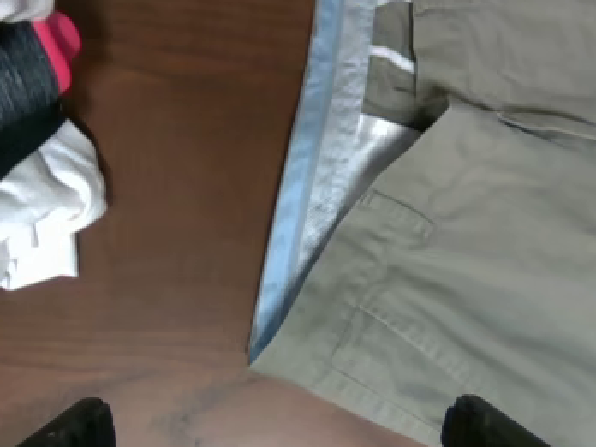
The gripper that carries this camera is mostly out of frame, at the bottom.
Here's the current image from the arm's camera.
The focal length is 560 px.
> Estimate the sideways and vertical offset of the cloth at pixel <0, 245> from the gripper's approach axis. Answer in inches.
6.0 in to the left and 2.7 in down
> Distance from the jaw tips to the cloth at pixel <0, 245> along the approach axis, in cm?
About 19.5 cm
